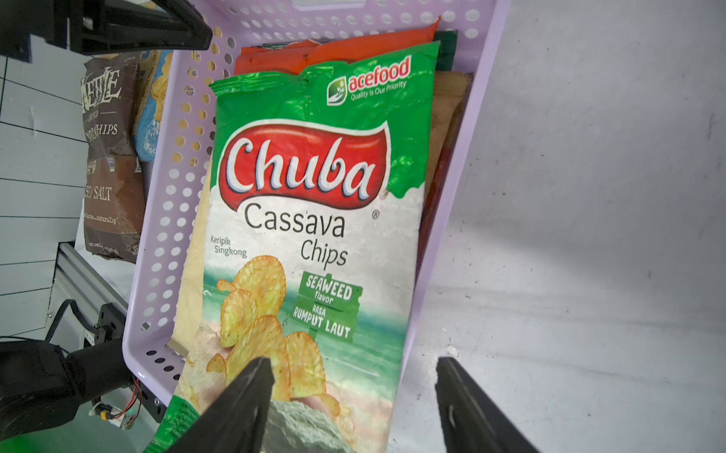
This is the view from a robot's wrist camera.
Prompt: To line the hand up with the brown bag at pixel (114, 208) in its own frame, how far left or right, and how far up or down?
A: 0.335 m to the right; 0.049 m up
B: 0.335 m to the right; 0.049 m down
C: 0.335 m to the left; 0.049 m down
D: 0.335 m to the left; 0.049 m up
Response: C

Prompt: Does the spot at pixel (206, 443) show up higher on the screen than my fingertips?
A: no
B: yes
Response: A

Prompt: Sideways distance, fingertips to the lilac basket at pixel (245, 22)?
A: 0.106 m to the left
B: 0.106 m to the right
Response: A

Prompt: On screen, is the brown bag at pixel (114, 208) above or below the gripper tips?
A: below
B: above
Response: B

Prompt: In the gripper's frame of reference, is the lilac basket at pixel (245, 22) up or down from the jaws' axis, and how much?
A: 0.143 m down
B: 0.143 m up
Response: B

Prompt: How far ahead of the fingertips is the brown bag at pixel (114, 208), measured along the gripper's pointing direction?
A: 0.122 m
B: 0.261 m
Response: B

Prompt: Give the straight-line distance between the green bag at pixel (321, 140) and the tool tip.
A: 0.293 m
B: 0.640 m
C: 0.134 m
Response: C

